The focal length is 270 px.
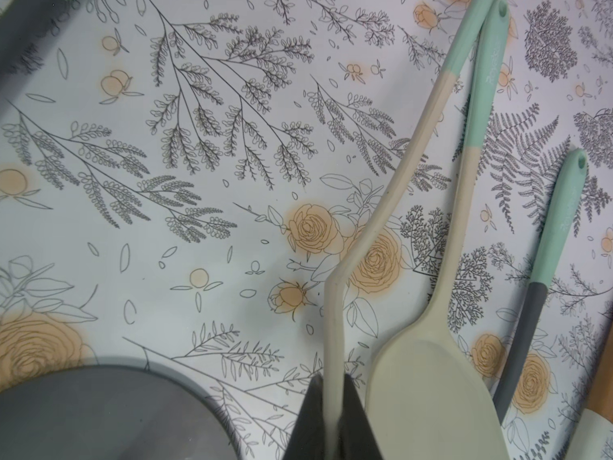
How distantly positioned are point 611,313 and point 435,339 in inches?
6.87

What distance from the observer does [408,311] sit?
164 millimetres

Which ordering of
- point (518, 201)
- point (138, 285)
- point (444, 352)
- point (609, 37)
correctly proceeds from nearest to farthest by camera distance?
point (138, 285) < point (444, 352) < point (518, 201) < point (609, 37)

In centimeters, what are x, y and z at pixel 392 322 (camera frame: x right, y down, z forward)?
(5.4, 5.3, 16.1)

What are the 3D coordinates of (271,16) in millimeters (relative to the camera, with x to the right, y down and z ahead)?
(-20, -116, 162)

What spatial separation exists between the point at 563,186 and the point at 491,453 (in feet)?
0.583

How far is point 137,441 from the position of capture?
128 mm

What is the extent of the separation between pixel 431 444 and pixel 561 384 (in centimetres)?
12.8

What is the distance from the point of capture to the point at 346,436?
66mm

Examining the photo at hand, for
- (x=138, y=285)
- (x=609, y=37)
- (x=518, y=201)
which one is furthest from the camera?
(x=609, y=37)

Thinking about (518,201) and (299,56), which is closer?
(299,56)

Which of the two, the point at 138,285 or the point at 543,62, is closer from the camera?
the point at 138,285

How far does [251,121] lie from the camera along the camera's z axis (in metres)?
0.155

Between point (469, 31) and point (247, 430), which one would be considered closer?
point (247, 430)

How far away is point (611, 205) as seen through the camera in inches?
8.18

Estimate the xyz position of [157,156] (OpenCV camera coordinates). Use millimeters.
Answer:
(-75, -35, 144)

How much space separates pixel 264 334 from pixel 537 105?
0.253m

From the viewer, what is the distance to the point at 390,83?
6.84 inches

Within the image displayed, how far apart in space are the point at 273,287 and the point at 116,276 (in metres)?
0.074

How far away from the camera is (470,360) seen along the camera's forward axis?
0.560 ft

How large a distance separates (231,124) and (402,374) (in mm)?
162

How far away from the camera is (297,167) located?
6.20 inches

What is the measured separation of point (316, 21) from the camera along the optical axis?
167 mm
